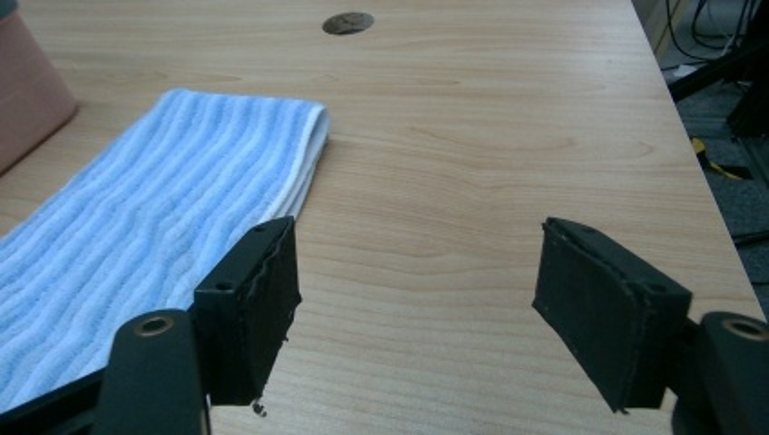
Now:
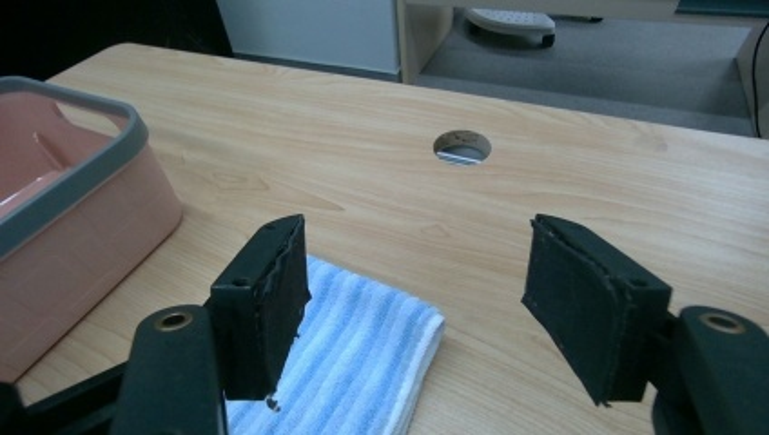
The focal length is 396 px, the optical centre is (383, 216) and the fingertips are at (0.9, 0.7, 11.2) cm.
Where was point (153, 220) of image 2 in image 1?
[43, 100]
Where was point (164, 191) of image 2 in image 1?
[50, 72]
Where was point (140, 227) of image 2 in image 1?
[29, 104]
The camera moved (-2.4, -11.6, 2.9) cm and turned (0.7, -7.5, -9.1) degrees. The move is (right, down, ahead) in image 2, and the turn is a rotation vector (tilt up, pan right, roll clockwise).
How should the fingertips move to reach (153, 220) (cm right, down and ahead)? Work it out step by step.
Same point in image 1: (43, 100)
Lens distortion: small
Without the rotation = (43, 100) rotated by (-0.7, 7.5, 9.1) degrees = (145, 72)
Parallax in y = 72 - 220 = -148 px
Pixels from centre = 72 - 216 = -144 px
Depth = (focal length * move down - pixels from centre * move ahead) / parallax = (396 * (-11.6) - (-144) * 2.9) / (-148) = (-4593.6 - (-417.6)) / (-148) = -4176 / (-148) = 28.2 cm
Right of the camera ~ -16.6 cm
Down from the camera ~ 0.2 cm
Offset = (right, down, depth) - fingertips = (-16.6, 0.2, 28.2) - (0.9, 0.7, 11.2) = (-17.5, -0.5, 17.0) cm
Between the fingers? no
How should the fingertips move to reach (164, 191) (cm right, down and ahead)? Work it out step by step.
Same point in image 1: (50, 72)
Lens distortion: small
Without the rotation = (50, 72) rotated by (-0.7, 7.5, 9.1) degrees = (154, 48)
Parallax in y = 48 - 191 = -143 px
Pixels from centre = 48 - 216 = -168 px
Depth = (focal length * move down - pixels from centre * move ahead) / parallax = (396 * (-11.6) - (-168) * 2.9) / (-143) = (-4593.6 - (-487.2)) / (-143) = -4106.4 / (-143) = 28.7 cm
Right of the camera ~ -16.1 cm
Down from the camera ~ -1.9 cm
Offset = (right, down, depth) - fingertips = (-16.1, -1.9, 28.7) - (0.9, 0.7, 11.2) = (-17.0, -2.6, 17.5) cm
Between the fingers? no
